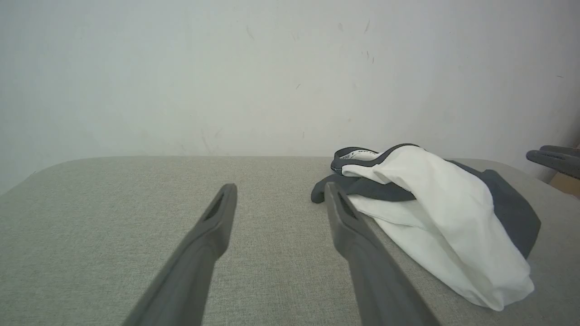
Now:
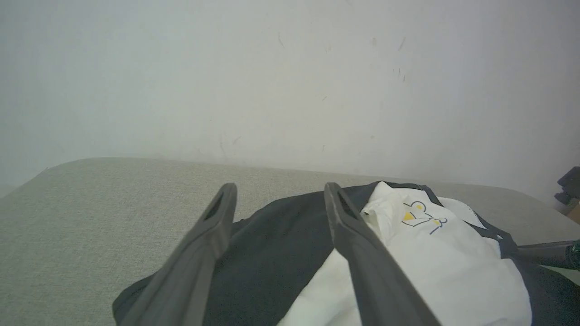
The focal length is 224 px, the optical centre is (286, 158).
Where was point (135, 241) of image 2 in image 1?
[117, 224]
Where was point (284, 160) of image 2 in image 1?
[267, 149]
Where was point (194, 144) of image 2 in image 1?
[177, 140]
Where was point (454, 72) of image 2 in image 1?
[422, 51]
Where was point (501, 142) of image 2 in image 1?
[476, 116]
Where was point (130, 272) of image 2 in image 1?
[112, 249]
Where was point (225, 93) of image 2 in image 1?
[202, 87]
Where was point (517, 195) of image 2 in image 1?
[490, 164]
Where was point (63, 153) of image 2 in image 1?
[50, 158]
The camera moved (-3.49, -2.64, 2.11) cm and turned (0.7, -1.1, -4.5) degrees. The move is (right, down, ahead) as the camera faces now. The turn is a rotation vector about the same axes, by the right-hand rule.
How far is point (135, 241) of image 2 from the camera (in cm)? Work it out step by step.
In image 1: (117, 224)
Lens distortion: small
Corrected for the turn = (117, 224) rotated by (-0.7, 1.1, 4.5) degrees = (118, 213)
Shift in y = 213 − 241 = -28 px
Pixels from centre = 213 − 158 = 55 px
Depth = (focal length × move down − pixels from centre × move ahead) ÷ shift = (224 × (-2.64) − 55 × 2.11) ÷ (-28) = (-591.36 − 116.05) ÷ (-28) = -707.41 ÷ (-28) = 25.3 cm
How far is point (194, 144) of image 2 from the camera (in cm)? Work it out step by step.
In image 1: (177, 140)
Lens distortion: small
Corrected for the turn = (177, 140) rotated by (-0.7, 1.1, 4.5) degrees = (184, 135)
Shift in x = 184 − 194 = -10 px
Pixels from centre = 184 − 286 = -102 px
Depth = (focal length × move right − pixels from centre × move ahead) ÷ shift = (224 × (-3.49) − (-102) × 2.11) ÷ (-10) = (-781.76 − (-215.22)) ÷ (-10) = -566.54 ÷ (-10) = 56.7 cm
